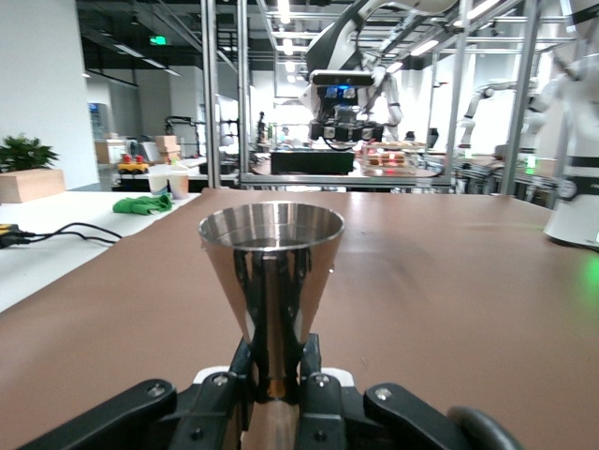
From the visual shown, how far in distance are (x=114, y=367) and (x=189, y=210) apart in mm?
767

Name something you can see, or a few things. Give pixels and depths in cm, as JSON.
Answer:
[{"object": "shiny steel cone-shaped cup", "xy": [271, 292], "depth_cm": 10.6}]

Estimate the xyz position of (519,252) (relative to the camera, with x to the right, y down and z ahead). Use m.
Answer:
(0.443, 0.048, 0.734)

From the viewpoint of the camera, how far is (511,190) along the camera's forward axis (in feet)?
4.695

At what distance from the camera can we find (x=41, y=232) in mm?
838

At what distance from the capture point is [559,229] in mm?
796

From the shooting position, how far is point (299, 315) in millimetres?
114

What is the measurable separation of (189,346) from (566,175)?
2.724 feet

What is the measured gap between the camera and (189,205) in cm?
114.8

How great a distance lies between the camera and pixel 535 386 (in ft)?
1.108

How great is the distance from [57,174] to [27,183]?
0.626 ft

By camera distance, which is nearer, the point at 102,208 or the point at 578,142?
the point at 578,142

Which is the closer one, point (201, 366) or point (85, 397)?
point (85, 397)

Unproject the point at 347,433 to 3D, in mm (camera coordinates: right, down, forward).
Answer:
(13, 60, 106)

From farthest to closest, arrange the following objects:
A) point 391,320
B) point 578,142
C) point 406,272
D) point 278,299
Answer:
point 578,142, point 406,272, point 391,320, point 278,299

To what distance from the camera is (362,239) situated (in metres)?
0.808

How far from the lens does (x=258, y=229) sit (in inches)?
5.36

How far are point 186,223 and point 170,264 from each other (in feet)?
1.008
